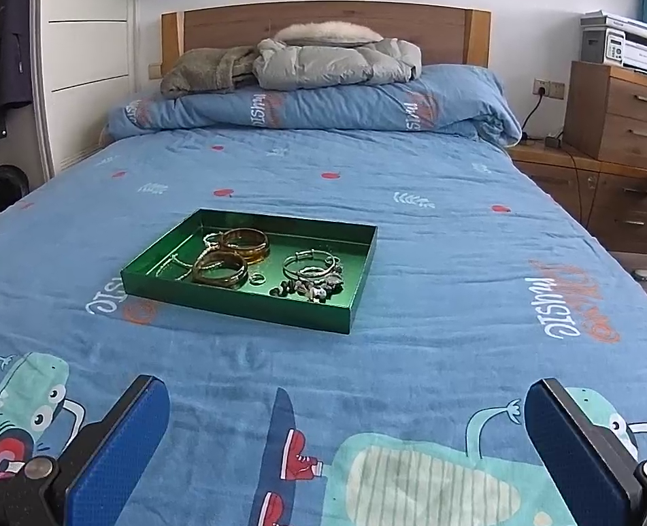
Along the viewing direction, how far away is point <233, 188>? [millimeters]
The camera is separated from point <233, 188> by 874 millimeters.
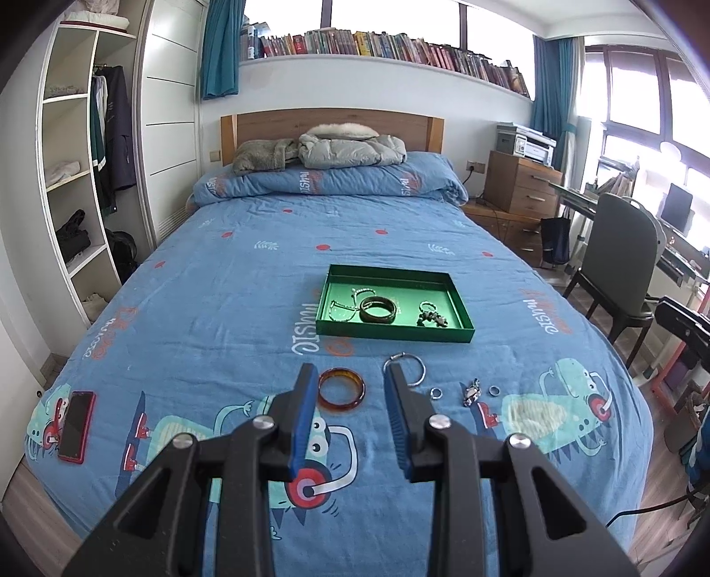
Along the viewing direction, how far away is point <321, 332>? [millimeters]
The camera is separated from point <321, 332> by 498 millimeters.
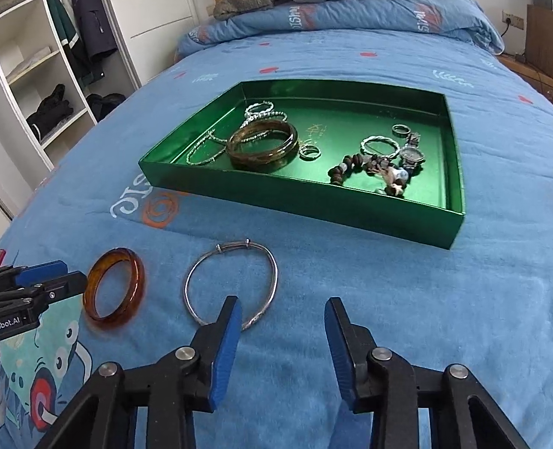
Along the viewing direction, how far away is point <494, 179>? [millimeters]
The camera is separated from point <494, 179> by 189 millimeters.
